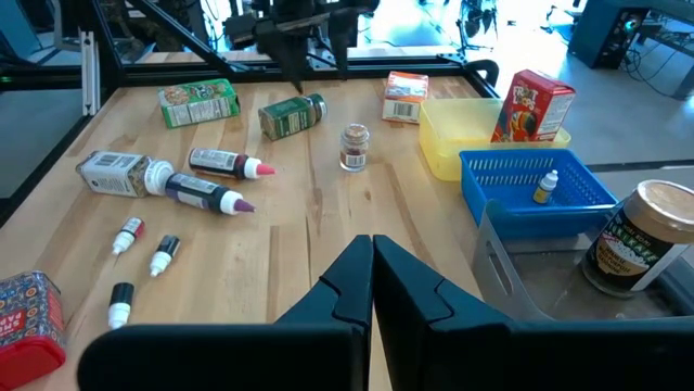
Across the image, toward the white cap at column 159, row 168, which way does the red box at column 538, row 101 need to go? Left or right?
left
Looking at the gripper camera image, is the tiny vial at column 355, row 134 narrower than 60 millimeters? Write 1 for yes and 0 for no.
1
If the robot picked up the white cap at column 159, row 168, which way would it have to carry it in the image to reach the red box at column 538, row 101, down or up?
up
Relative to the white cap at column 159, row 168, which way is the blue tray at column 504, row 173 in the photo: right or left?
right
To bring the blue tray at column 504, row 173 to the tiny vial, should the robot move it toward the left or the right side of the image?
left
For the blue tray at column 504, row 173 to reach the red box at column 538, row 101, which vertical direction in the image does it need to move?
up
